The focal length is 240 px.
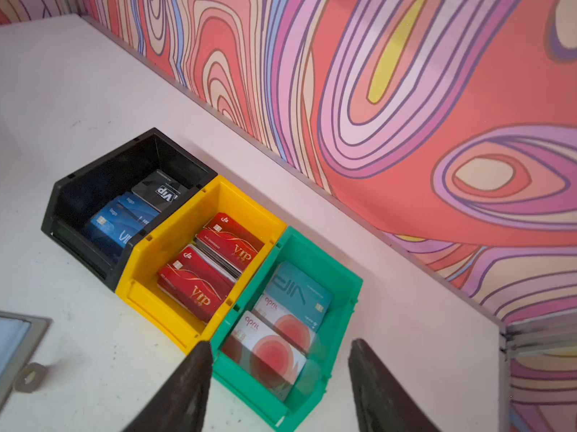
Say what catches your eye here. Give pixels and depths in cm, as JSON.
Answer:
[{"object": "black bin", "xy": [62, 194], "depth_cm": 27.7}, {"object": "yellow bin", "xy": [173, 321], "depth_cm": 26.5}, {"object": "green bin", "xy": [343, 305], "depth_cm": 30.7}]

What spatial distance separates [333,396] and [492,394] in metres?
0.264

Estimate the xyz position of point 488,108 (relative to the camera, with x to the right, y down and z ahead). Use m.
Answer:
(0.256, -0.130, 0.317)

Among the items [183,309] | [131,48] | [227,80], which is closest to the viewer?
[183,309]

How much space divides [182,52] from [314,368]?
612 millimetres

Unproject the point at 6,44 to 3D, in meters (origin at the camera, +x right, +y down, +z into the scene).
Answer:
(-0.554, -0.317, 0.461)

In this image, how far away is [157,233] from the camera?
0.895 feet

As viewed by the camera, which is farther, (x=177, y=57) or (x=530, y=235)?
(x=177, y=57)

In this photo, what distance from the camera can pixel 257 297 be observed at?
333 millimetres

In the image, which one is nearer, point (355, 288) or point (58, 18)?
point (355, 288)

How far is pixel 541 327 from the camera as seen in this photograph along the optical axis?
0.430 metres

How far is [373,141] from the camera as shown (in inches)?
16.41

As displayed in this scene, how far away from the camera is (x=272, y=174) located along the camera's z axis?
48.1cm

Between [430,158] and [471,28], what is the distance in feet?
0.509

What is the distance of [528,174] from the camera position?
1.091ft

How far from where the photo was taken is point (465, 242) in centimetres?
43.1

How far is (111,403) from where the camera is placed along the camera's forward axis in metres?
0.248

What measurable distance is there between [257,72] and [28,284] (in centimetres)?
45.2
